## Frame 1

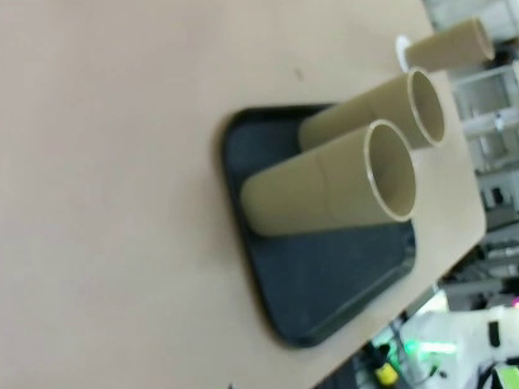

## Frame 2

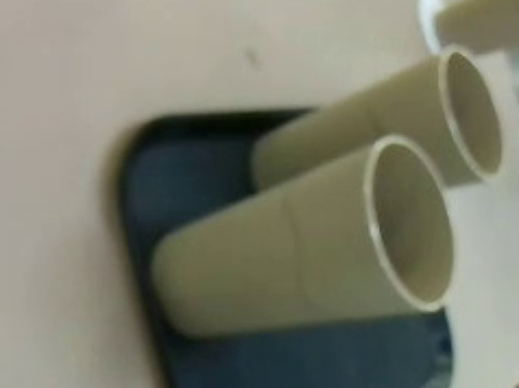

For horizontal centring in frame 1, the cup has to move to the left.
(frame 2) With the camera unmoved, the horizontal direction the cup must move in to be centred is left.
